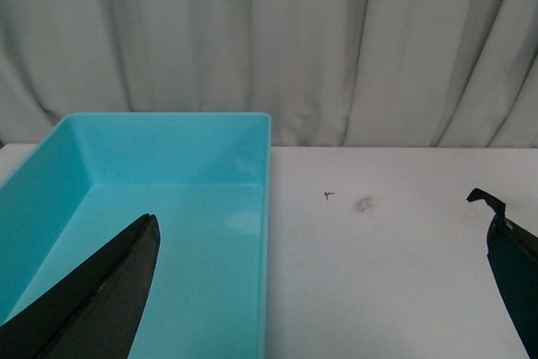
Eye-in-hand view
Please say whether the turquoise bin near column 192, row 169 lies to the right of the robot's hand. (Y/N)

N.

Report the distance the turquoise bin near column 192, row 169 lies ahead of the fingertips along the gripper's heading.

13.5 inches.

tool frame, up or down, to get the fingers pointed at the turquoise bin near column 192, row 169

Down.

